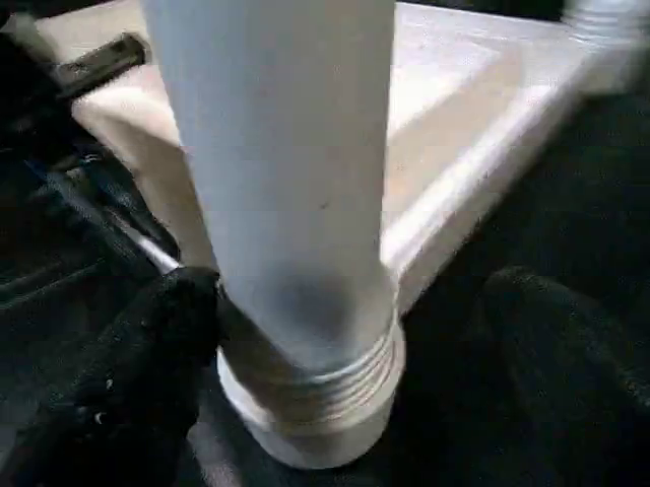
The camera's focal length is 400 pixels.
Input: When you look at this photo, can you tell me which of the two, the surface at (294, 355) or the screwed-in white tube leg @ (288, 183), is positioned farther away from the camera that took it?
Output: surface at (294, 355)
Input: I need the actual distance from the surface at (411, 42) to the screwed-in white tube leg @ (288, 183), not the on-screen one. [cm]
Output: 36.0
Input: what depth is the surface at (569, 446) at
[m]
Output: 0.070
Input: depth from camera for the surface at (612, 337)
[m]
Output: 0.068
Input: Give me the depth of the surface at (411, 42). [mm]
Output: 364
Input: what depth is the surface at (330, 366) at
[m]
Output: 0.093
